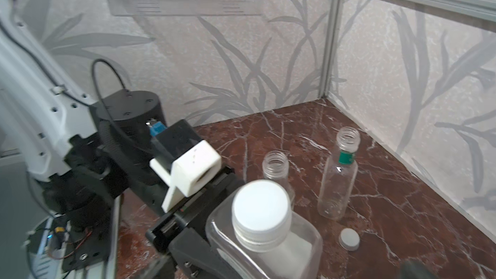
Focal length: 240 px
(1) Which should a helper touch first if told to work through the objects from left to right in this photo, the white cap near [261, 208] or the round bottles near [339, 183]?
A: the white cap
B: the round bottles
Solution: A: the white cap
(2) In standard image pixel coordinates, would the check x(the round bottles near [339, 183]) > x(the white cap near [261, 208]) pass?
A: no
B: yes
Solution: B: yes
